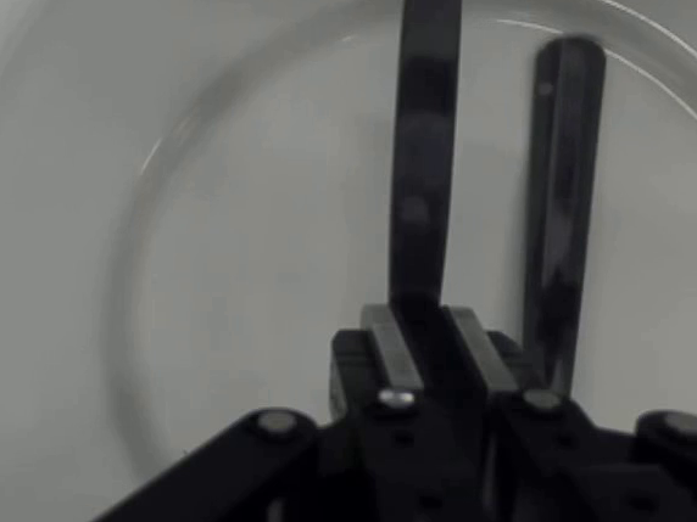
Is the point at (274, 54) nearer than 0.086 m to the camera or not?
No.
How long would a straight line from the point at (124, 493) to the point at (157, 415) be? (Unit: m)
0.026
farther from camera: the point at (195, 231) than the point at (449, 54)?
Yes.
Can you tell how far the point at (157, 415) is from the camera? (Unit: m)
0.225
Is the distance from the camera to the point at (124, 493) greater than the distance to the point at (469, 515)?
Yes.
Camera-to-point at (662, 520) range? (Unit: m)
0.097
